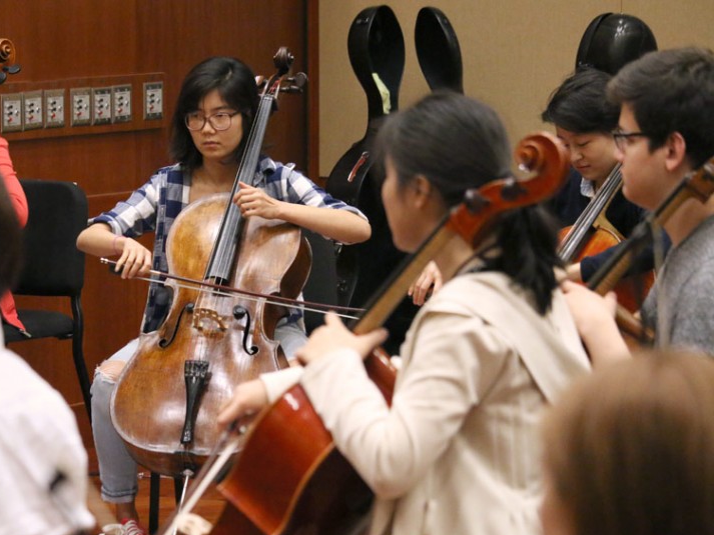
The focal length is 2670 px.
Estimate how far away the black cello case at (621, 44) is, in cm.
799.6
